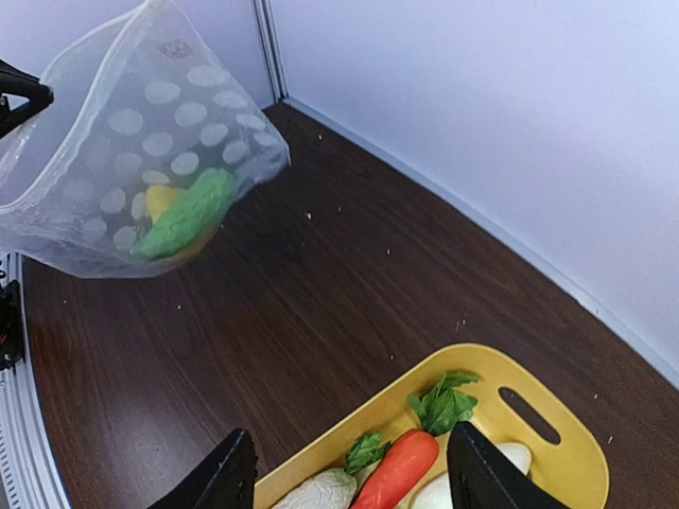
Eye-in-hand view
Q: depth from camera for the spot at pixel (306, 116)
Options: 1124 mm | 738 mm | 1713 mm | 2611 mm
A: 738 mm
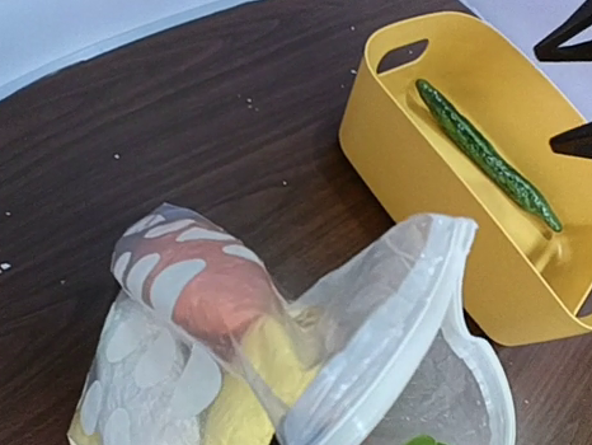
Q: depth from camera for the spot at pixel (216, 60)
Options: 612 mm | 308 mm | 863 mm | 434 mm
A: 434 mm
